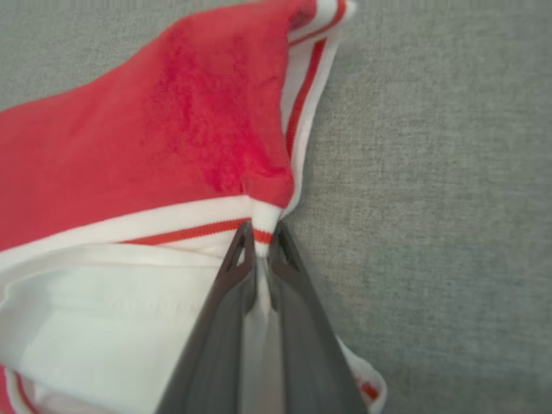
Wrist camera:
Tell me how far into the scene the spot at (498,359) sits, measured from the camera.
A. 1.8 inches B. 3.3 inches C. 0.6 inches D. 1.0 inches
B
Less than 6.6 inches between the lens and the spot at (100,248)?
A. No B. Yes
B
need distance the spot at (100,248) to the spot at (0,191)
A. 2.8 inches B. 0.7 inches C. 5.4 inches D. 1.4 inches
A
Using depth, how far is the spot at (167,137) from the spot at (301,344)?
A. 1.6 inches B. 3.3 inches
B
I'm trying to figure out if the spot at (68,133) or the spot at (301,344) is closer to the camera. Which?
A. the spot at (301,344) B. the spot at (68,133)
A
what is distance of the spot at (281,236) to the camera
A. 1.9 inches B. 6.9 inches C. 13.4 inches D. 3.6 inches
D
